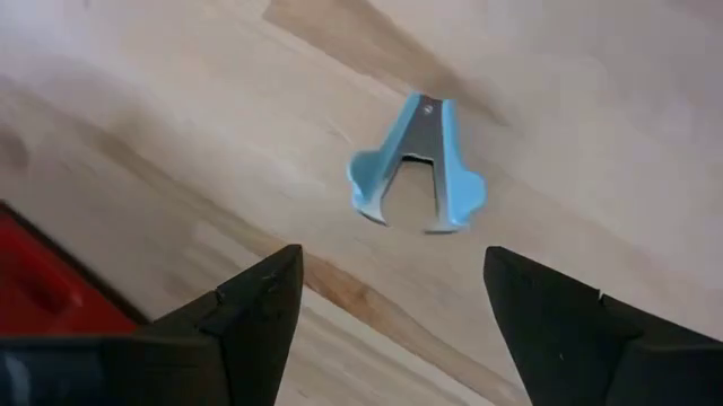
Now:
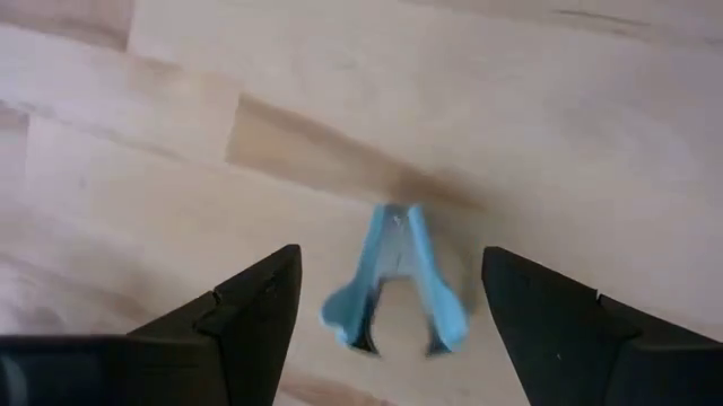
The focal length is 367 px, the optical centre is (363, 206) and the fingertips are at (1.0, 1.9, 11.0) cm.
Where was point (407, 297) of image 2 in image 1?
[423, 179]
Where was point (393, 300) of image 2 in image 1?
[409, 179]
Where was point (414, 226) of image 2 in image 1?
[444, 117]
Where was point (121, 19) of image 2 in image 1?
out of view
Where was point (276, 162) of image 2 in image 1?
[317, 32]
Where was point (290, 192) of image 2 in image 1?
[326, 64]
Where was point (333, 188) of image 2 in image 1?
[370, 70]
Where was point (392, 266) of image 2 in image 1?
[416, 149]
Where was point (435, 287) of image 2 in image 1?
[453, 172]
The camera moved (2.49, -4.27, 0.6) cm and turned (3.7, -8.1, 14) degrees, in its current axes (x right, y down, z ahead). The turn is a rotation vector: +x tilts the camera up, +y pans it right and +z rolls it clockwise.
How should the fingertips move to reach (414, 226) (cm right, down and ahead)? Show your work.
Same point in image 1: (444, 117)
Lens distortion: small
With the camera's turn undone = (444, 117) rotated by (-3.7, 8.1, -14) degrees = (476, 115)
Parallax in y = 115 - 226 = -111 px
Pixels from centre = 115 - 206 = -91 px
Depth = (focal length · move down - pixels from centre · move ahead) / parallax = (367 · (-4.27) - (-91) · 0.6) / (-111) = (-1567.09 - (-54.6)) / (-111) = -1512.49 / (-111) = 13.6 cm
Right of the camera = (x - centre x) · depth / focal length = (414 - 363) · 13.6 / 367 = 1.9 cm
Down from the camera = (y - centre y) · depth / focal length = (226 - 206) · 13.6 / 367 = 0.7 cm
Offset = (right, down, depth) - fingertips = (1.9, 0.7, 13.6) - (1.0, 1.9, 11.0) = (0.9, -1.2, 2.6) cm
Would closing now pinch that exact spot? no
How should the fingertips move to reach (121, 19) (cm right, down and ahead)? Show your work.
Same point in image 1: out of view, so can't triangulate
Depth by eye ≈ 18.1 cm
Right of the camera ≈ -12.1 cm
Down from the camera ≈ -9.4 cm
Offset = (right, down, depth) - fingertips = (-12.1, -9.4, 18.1) - (1.0, 1.9, 11.0) = (-13.1, -11.3, 7.1) cm
Would closing now pinch that exact spot? no
